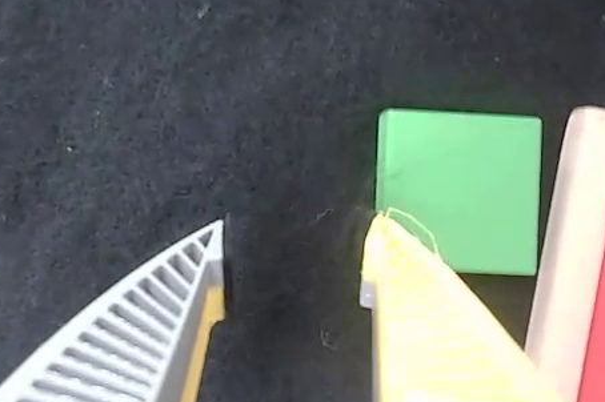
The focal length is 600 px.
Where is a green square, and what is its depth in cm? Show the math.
Pixel: (461, 189)
Endpoints: (374, 189), (538, 195)
Span in pixels = sqrt((538 - 374)^2 + (195 - 189)^2) = 164 px
True span ≈ 3.5 cm
Distance from the camera = focal length * true span / span in pixels = 600 * 3.5 / 164 = 12.8 cm
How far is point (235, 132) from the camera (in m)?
0.138
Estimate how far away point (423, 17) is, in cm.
14.0
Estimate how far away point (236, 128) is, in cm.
13.8
